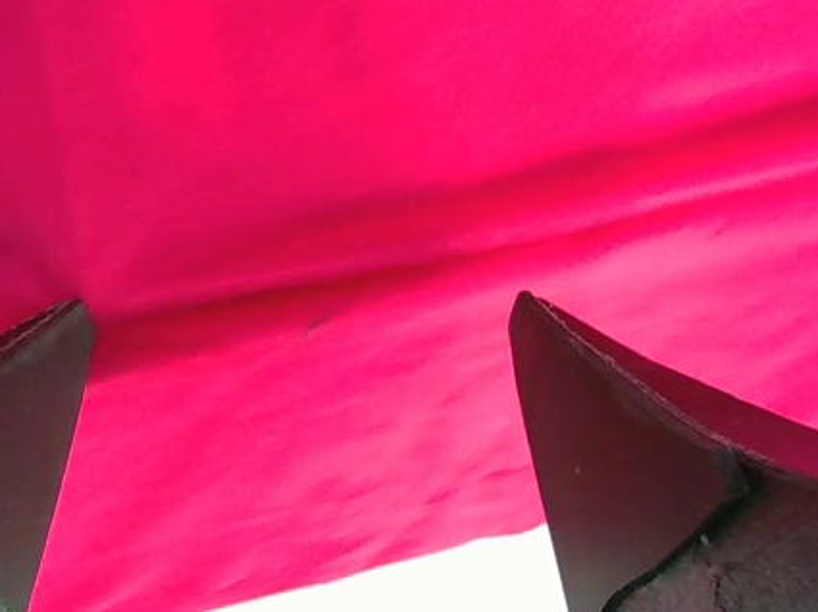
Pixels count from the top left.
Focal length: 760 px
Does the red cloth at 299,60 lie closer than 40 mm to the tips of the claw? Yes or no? no
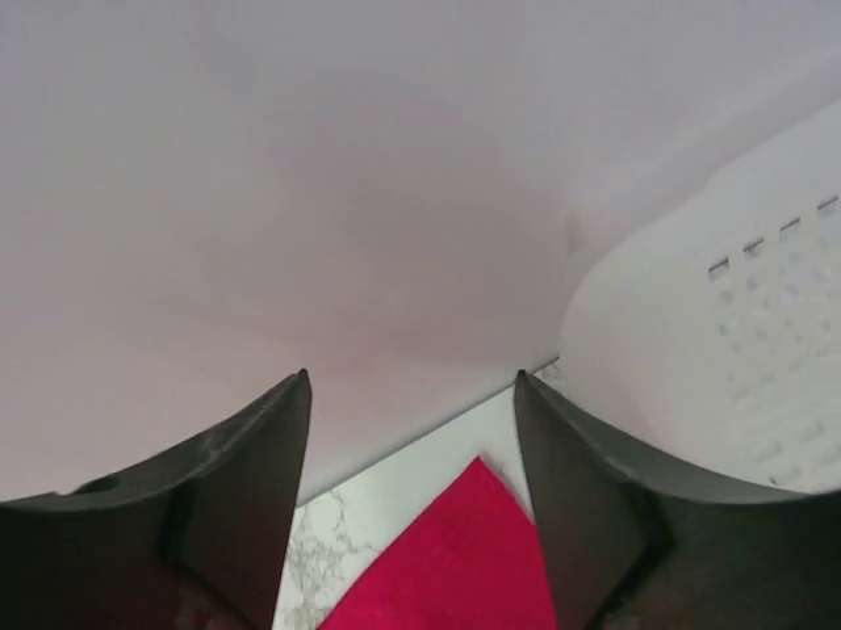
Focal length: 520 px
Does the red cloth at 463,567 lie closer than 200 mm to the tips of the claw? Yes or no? yes
